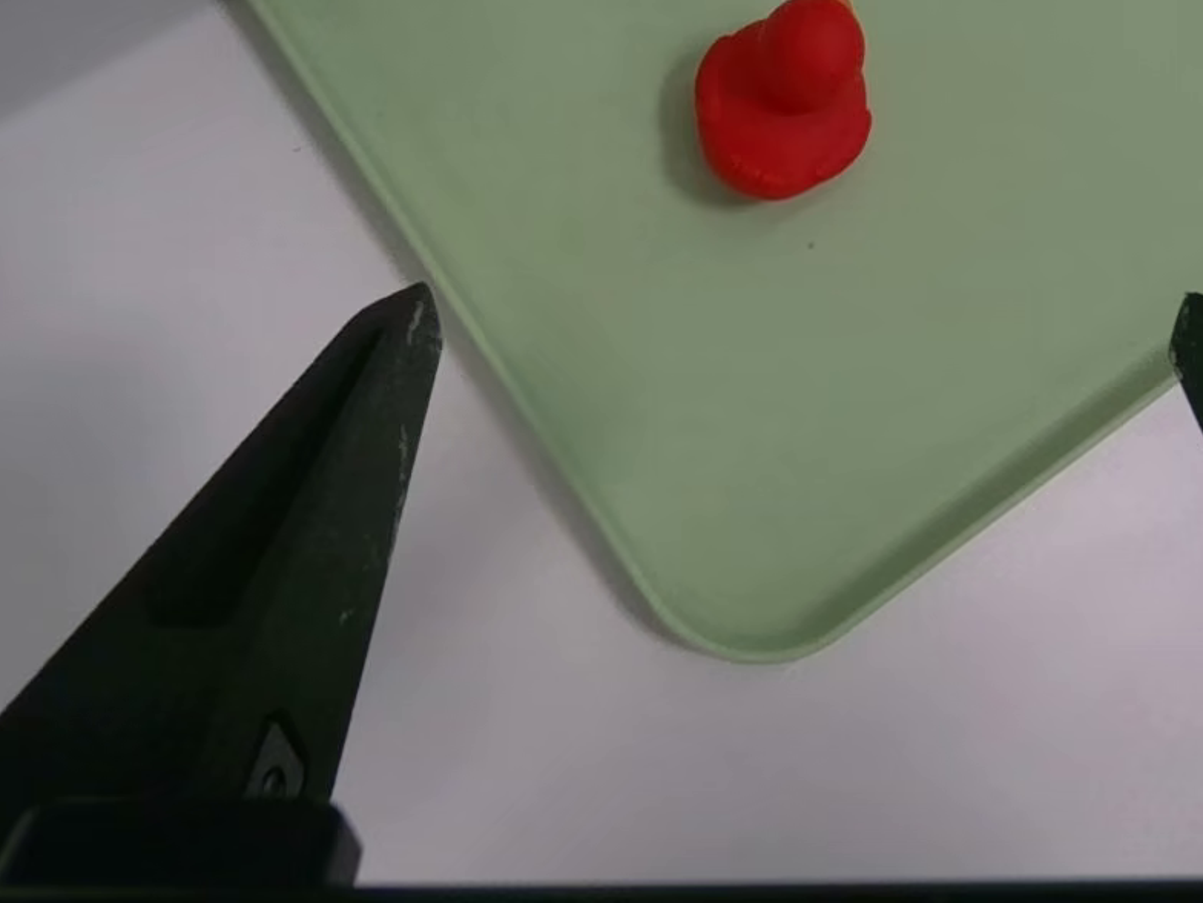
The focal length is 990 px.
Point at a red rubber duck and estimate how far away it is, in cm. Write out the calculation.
Position in the image: (781, 83)
Edges: (774, 11), (790, 197)
Span in the image = sqrt((790 - 774)^2 + (197 - 11)^2) = 187 px
True span: about 4.5 cm
Depth = focal length * true span / span in the image = 990 * 4.5 / 187 = 23.8 cm
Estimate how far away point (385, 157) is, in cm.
25.7
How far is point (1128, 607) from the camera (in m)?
0.271
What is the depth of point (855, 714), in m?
0.257
